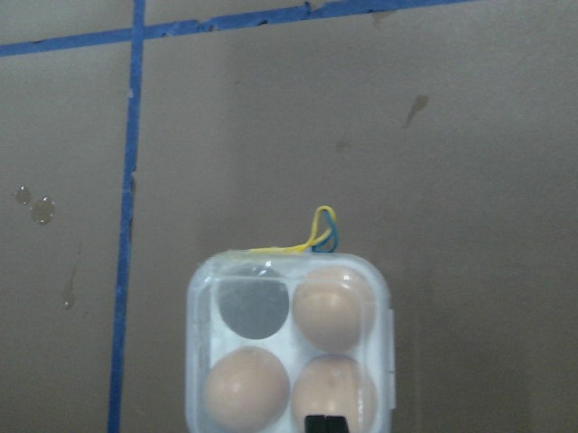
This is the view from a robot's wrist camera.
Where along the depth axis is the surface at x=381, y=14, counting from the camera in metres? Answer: around 0.255 m
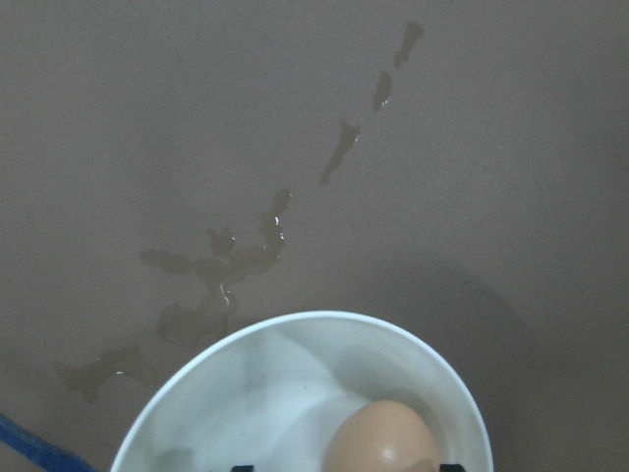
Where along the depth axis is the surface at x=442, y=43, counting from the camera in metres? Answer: around 0.195 m
